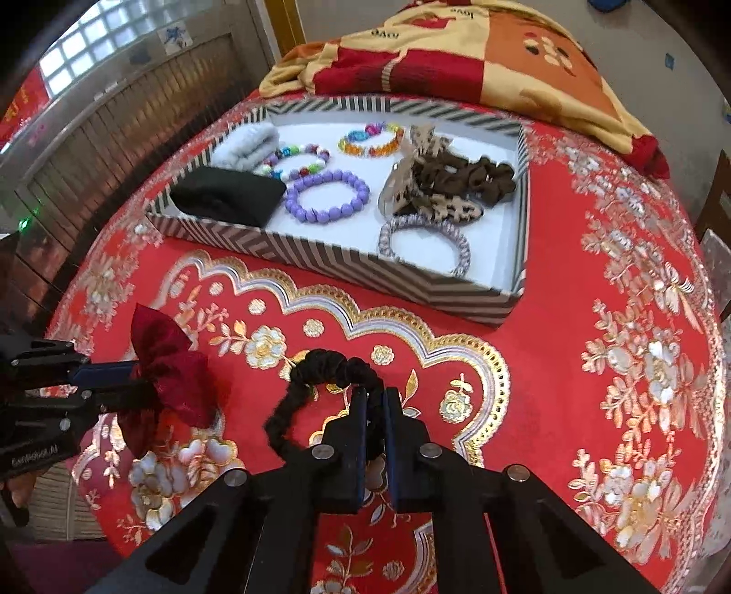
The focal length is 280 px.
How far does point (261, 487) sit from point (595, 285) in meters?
0.229

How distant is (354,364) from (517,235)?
5.01 inches

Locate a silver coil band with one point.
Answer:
(425, 242)

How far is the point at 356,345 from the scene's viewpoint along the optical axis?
15.9 centimetres

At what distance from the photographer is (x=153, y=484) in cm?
12.9

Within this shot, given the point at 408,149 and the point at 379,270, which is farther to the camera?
the point at 408,149

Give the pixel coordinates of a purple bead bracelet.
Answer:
(326,197)

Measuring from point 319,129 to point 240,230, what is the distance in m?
0.217

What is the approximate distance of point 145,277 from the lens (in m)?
0.214

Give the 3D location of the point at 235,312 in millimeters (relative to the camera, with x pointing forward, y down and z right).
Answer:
(179, -8, -91)

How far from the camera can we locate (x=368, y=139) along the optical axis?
257 mm

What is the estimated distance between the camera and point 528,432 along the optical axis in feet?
0.410

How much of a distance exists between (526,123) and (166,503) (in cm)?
54.9

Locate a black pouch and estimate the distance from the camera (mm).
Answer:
(228,194), 194 mm

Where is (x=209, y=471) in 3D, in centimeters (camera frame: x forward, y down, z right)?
(13.3, 8.9, -9.5)

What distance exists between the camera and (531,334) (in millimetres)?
148

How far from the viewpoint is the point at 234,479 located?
6.4cm

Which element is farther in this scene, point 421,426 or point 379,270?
point 379,270

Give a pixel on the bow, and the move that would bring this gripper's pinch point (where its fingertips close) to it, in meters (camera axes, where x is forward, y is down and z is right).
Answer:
(173, 389), offset (0.005, 0.002, -0.115)

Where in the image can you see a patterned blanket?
(457, 55)

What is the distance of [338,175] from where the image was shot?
220 millimetres

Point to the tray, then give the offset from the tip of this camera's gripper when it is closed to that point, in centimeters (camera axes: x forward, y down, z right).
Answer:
(347, 270), offset (3.0, -6.7, -1.3)

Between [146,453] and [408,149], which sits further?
[408,149]
